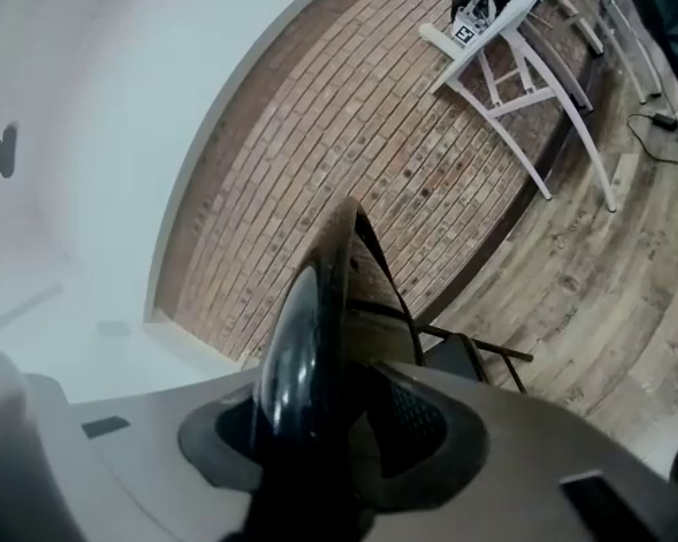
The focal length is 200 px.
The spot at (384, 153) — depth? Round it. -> approx. 74 cm
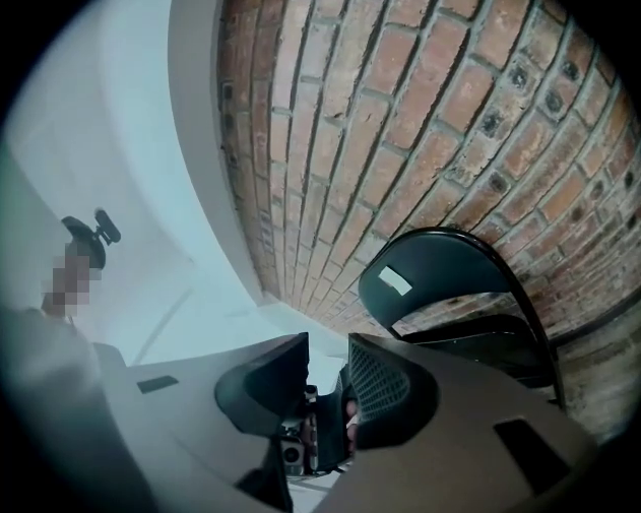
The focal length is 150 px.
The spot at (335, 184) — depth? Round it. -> approx. 29 cm
